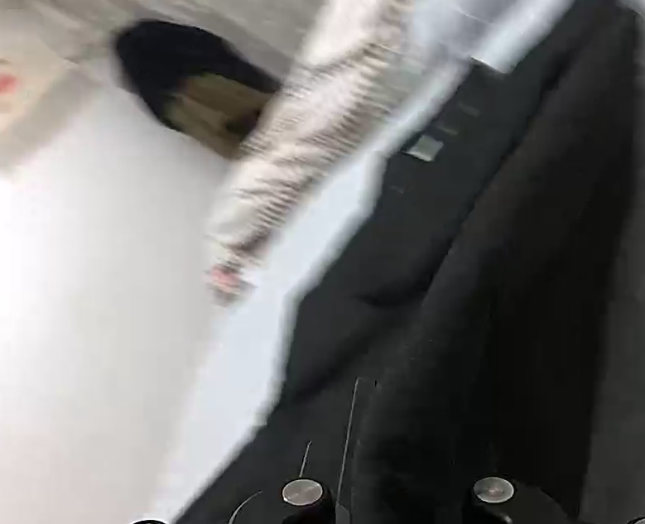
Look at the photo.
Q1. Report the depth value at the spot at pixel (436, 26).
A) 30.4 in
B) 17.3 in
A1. A

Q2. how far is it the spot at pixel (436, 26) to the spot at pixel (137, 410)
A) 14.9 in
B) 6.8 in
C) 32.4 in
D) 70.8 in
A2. D

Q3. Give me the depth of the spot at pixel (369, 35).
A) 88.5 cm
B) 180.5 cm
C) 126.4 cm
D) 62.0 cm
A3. A

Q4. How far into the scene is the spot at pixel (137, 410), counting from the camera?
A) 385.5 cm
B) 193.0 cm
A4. B

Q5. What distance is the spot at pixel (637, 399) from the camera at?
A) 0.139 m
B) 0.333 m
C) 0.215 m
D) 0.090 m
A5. C

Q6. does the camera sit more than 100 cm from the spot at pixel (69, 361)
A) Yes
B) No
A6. A

